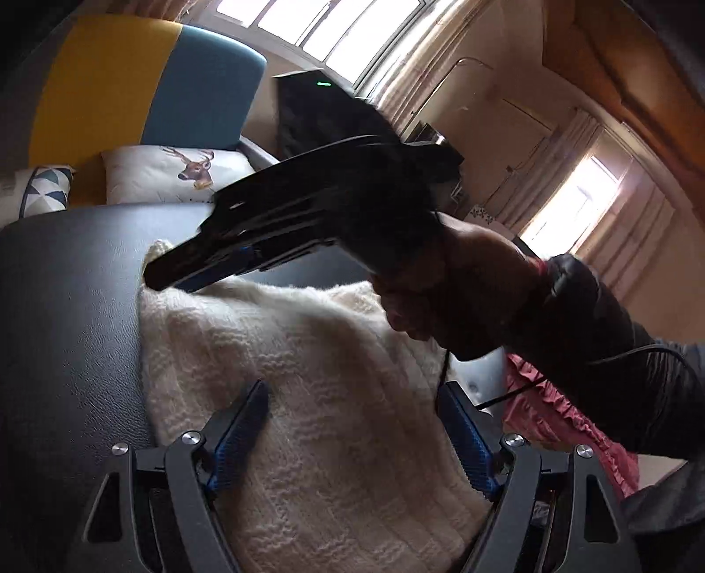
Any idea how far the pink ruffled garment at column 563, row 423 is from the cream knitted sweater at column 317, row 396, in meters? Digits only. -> 1.209
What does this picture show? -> A person's hand holds a black gripper-like device over a cream knitted item on a dark padded surface, with cushions and bright windows in the background.
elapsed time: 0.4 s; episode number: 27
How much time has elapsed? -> 0.4 s
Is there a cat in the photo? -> No, there is no cat in view.
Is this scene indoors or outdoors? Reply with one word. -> Indoors
